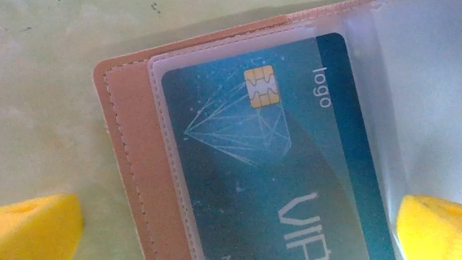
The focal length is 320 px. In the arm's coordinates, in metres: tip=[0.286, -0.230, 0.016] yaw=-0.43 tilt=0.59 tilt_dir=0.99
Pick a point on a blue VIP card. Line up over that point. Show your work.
Blue VIP card: at (274, 171)
Where the gripper would land: (237, 190)
Offset right in the image ≈ 0.012 m
Offset up in the image ≈ 0.005 m
Image right, in the arm's axes = (cos(yaw), sin(yaw)) = (cos(-0.43), sin(-0.43)) = (0.909, -0.417)
Image up, in the arm's axes = (-sin(yaw), cos(yaw)) = (0.417, 0.909)
Move = offset right × image right + offset up × image up = 0.012 × (0.909, -0.417) + 0.005 × (0.417, 0.909) = (0.013, 0.000) m
Target = tip + move = (0.286, -0.230) + (0.013, 0.000) = (0.299, -0.230) m
Distance to move = √(0.013² + 0.000²) = 0.013 m
Lined up already (within 0.02 m)? 0.013 < 0.02, so yes
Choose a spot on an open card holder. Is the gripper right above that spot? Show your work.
Open card holder: at (136, 164)
Where the gripper would land: (237, 190)
Offset right in the image ≈ -0.030 m
Offset up in the image ≈ 0.007 m
Image right, in the arm's axes = (cos(yaw), sin(yaw)) = (cos(-0.43), sin(-0.43)) = (0.909, -0.417)
Image up, in the arm's axes = (-sin(yaw), cos(yaw)) = (0.417, 0.909)
Move = offset right × image right + offset up × image up = -0.030 × (0.909, -0.417) + 0.007 × (0.417, 0.909) = (-0.024, 0.019) m
Target = tip + move = (0.286, -0.230) + (-0.024, 0.019) = (0.262, -0.211) m
Distance to move = √((-0.024)² + 0.019²) = 0.031 m
Lined up (within 0.02 m)? 0.031 ≥ 0.02, so no
